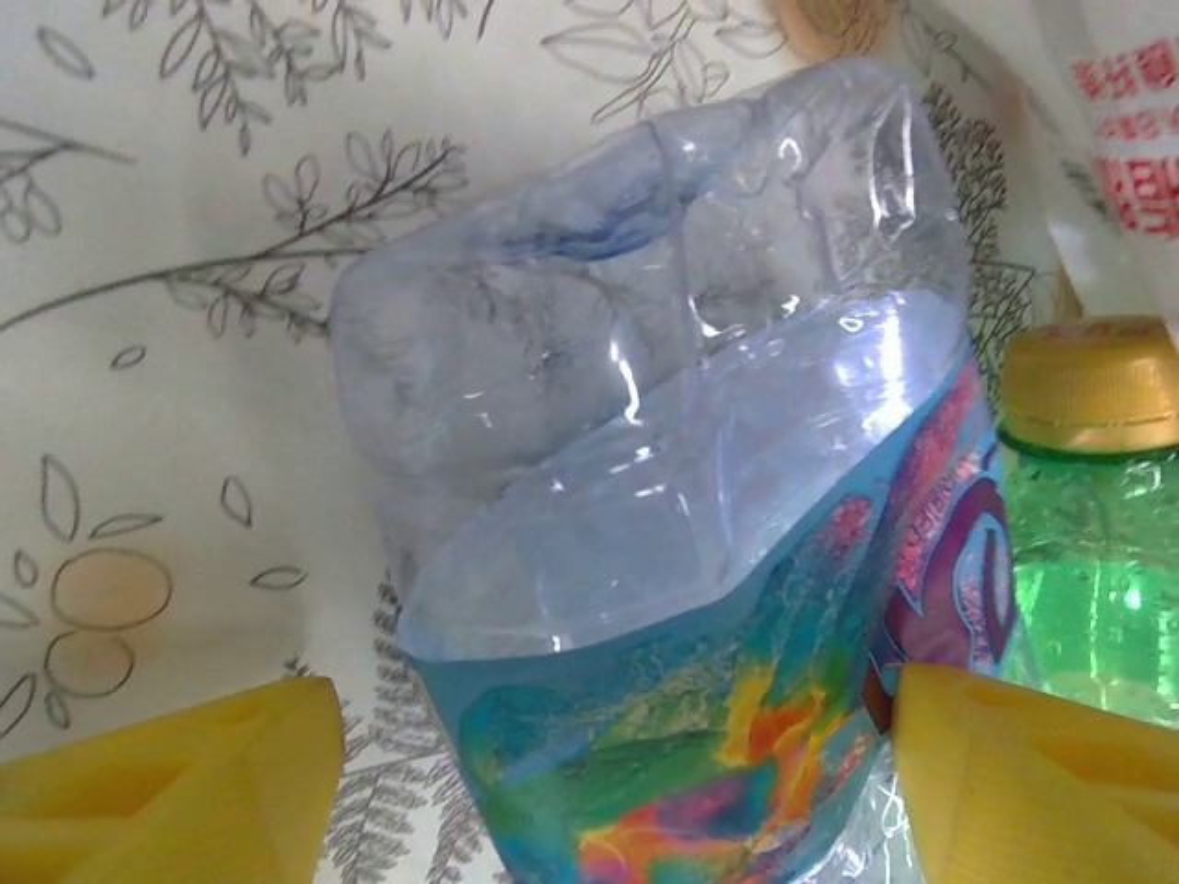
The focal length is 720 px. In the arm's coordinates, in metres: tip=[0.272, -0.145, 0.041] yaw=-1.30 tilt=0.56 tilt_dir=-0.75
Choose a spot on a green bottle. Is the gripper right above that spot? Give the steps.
Green bottle: at (1091, 387)
Going straight down, the gripper lands at: (609, 705)
Gap right in the image ≈ 0.081 m
Gap up in the image ≈ 0.038 m
Image right, in the arm's axes = (cos(yaw), sin(yaw)) = (cos(-1.30), sin(-1.30)) = (0.267, -0.964)
Image up, in the arm's axes = (-sin(yaw), cos(yaw)) = (0.964, 0.267)
Move = gap right · image right + gap up · image up = 0.081 · (0.267, -0.964) + 0.038 · (0.964, 0.267) = (0.058, -0.068) m
Target = tip + move = (0.272, -0.145) + (0.058, -0.068) = (0.330, -0.213) m
Length of the move = √(0.058² + (-0.068)²) = 0.089 m
Lined up (within 0.02 m)? 0.089 ≥ 0.02, so no
